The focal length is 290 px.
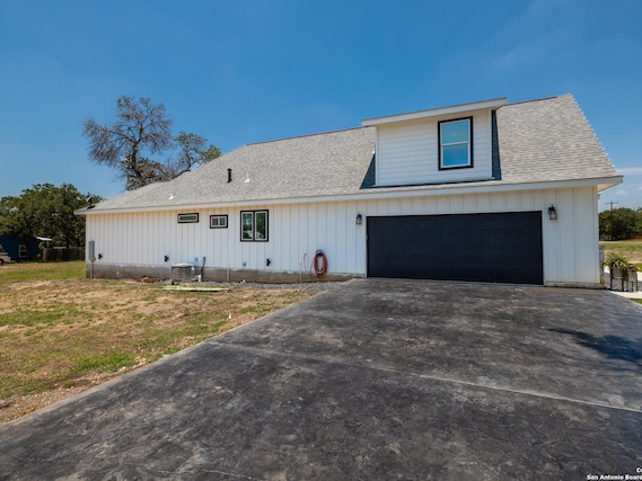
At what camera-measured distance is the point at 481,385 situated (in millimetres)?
2446

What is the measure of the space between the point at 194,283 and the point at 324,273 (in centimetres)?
491

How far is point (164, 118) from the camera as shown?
86.8 ft

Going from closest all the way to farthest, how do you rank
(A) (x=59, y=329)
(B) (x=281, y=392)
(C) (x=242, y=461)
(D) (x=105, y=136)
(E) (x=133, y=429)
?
1. (C) (x=242, y=461)
2. (E) (x=133, y=429)
3. (B) (x=281, y=392)
4. (A) (x=59, y=329)
5. (D) (x=105, y=136)

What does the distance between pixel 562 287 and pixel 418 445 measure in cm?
729

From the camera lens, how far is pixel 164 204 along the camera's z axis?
37.9ft

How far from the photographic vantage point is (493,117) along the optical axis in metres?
9.35

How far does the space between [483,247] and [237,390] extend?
726cm

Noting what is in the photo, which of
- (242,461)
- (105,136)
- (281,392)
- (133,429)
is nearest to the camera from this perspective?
(242,461)

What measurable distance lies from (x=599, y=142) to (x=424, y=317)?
7502mm

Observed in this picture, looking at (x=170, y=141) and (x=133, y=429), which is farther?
(x=170, y=141)

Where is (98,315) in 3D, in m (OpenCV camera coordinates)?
(-4.72, 1.61, 6.28)

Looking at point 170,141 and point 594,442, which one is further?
point 170,141

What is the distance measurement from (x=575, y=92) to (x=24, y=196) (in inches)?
1565

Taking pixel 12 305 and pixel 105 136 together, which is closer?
pixel 12 305

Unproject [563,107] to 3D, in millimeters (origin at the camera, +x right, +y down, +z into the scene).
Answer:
(8049, -4408, 9698)

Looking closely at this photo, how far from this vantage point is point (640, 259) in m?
16.1

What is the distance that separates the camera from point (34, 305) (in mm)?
7462

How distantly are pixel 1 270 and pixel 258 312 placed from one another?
21.2 metres

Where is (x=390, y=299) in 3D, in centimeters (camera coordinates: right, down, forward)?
(142, 119, 595)

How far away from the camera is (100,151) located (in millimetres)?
25224

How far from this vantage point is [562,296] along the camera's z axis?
5897 millimetres

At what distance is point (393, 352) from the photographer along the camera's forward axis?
3262 millimetres
